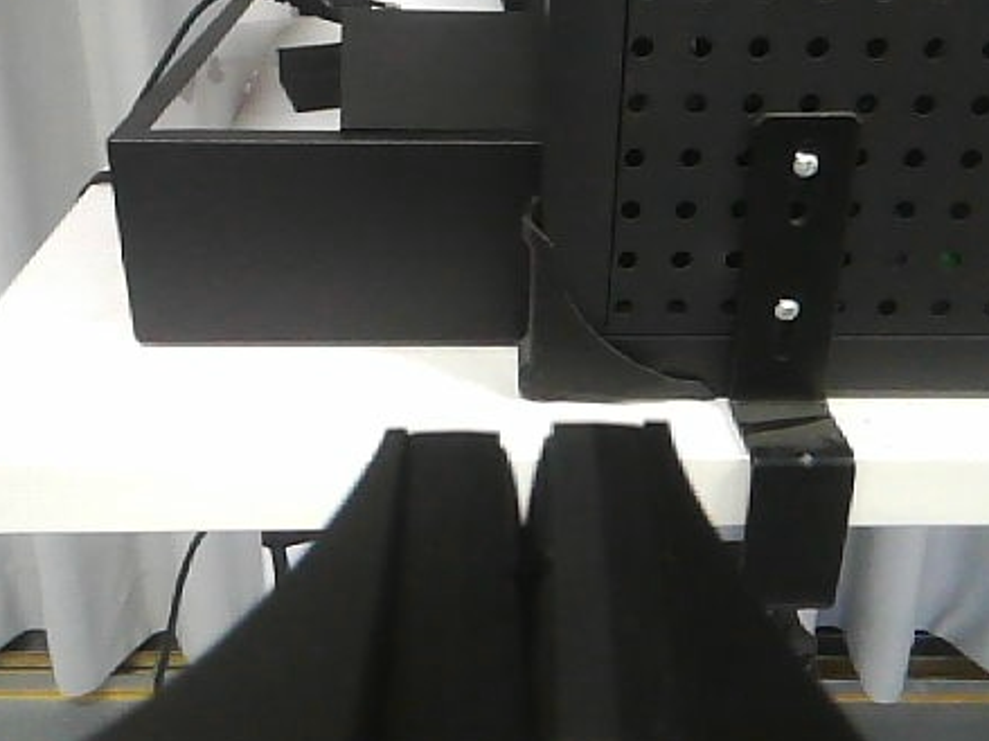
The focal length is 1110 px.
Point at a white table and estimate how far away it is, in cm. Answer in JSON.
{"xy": [167, 404], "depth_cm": 34.3}
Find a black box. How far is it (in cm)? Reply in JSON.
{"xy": [336, 210], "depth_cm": 35.2}
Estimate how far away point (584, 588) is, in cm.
8.6
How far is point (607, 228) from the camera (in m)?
0.33
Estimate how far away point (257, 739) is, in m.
0.07
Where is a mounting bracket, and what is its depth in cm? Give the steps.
Pixel: (800, 269)
Endpoints: (790, 607), (794, 116)
Size in the image = sqrt((794 - 790)^2 + (607 - 116)^2) = 491 px
True size: about 14.8 cm
Depth = focal length * true size / size in the image = 1110 * 14.8 / 491 = 33.5 cm
